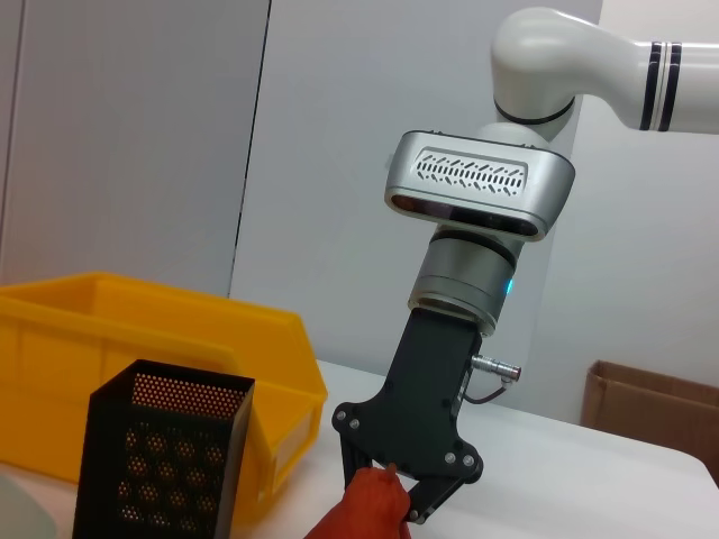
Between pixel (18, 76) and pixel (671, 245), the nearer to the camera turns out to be pixel (18, 76).
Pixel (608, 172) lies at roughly 2.60 m from the camera.
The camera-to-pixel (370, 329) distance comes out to 0.89 m.
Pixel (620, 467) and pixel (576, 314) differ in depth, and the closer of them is pixel (620, 467).
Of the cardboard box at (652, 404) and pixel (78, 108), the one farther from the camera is the cardboard box at (652, 404).
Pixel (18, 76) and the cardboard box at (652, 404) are 2.35 m apart.
